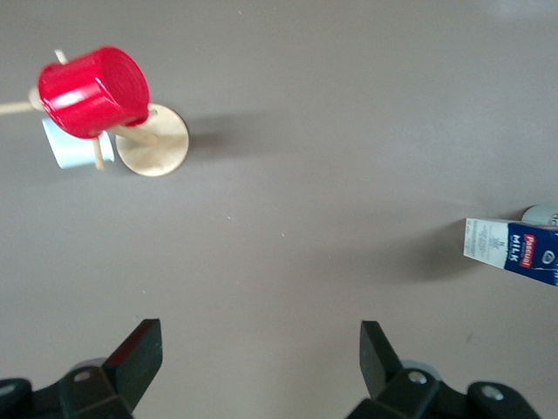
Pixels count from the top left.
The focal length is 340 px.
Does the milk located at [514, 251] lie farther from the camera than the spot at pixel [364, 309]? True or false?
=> false
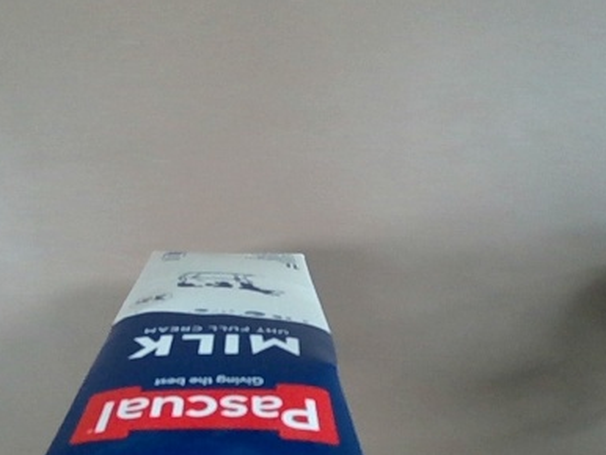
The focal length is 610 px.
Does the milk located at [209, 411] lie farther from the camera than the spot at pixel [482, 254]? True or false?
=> false
